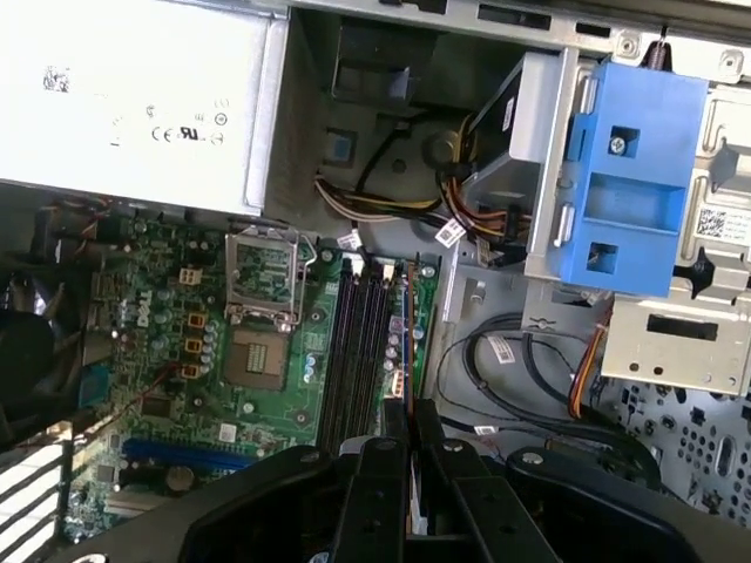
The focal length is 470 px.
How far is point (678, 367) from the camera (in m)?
0.185
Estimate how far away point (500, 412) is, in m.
0.347
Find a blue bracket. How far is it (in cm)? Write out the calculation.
Position in the image: (631, 149)
Opposite edges: (605, 289), (647, 70)
Size in the image = sqrt((647 - 605)**2 + (289 - 70)**2) = 223 px
Physical size ~ 8.1 cm
Distance from the camera = focal length * physical size / size in the image = 470 * 8.1 / 223 = 17.1 cm
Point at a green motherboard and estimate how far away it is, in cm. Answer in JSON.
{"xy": [207, 387], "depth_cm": 33.4}
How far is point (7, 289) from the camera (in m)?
0.217
